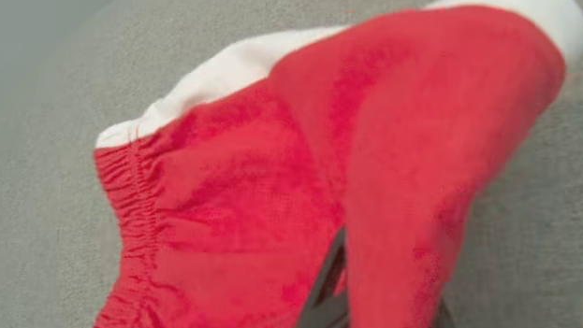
Please tell me the depth of pixel x=520, y=303 as seen from the camera. Roughly is fine.
Answer:
Around 127mm
Please give distance of pixel x=15, y=190 from pixel x=520, y=303. Roughly is fine.
Answer:
Around 388mm
Kindly provide the distance between pixel x=90, y=309 and pixel x=6, y=18. Roughly is fine.
Answer:
Around 752mm
Any idea how far pixel x=11, y=291 is from pixel x=542, y=132? Roughly is fine.
Answer:
Around 353mm
Please verify whether the lens is less than 74mm from pixel x=542, y=132. Reply YES or NO.
Answer:
NO
Pick the nearer of pixel x=11, y=291 and pixel x=6, y=18.
Answer:
Pixel x=11, y=291
